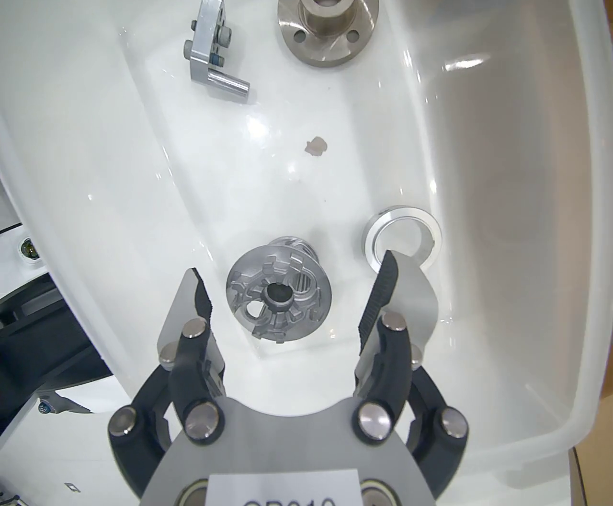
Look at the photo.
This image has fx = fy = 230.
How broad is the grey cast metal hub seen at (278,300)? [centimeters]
5.8 cm
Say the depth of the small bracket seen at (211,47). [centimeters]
12.3 cm
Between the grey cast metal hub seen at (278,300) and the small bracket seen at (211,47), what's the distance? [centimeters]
14.9 cm
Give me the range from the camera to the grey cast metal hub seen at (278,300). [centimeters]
13.1 cm
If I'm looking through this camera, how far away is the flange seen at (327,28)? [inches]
4.7 in
